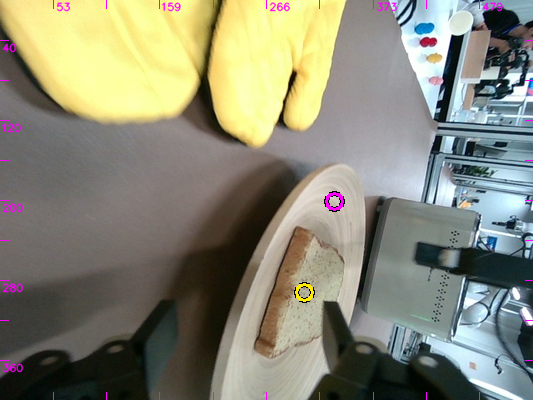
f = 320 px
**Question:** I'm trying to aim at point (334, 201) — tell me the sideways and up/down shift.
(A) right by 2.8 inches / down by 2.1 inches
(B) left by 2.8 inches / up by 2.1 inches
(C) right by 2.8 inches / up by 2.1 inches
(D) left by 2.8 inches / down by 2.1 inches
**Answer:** C

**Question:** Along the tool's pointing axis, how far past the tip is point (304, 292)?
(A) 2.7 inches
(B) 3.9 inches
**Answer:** A

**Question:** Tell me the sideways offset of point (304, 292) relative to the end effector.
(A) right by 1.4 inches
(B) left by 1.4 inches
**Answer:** A

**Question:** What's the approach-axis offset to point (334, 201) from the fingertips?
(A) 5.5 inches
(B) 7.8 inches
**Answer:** A

